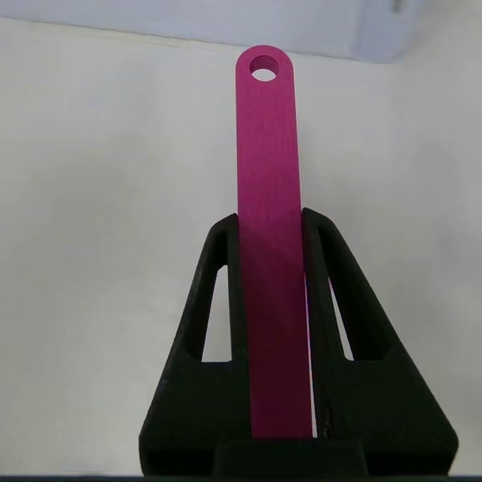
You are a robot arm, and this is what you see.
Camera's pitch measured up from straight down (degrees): 17
